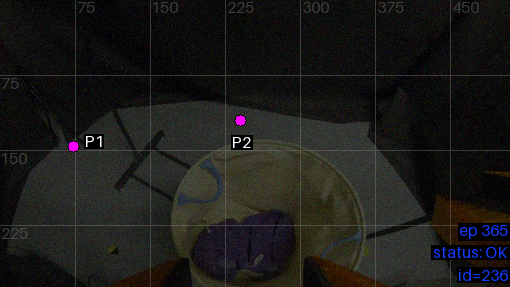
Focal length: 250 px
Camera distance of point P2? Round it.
About 106 cm from the camera.
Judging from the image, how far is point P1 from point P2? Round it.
They're about 80 cm apart.
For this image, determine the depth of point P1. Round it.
I'd say 89 cm.
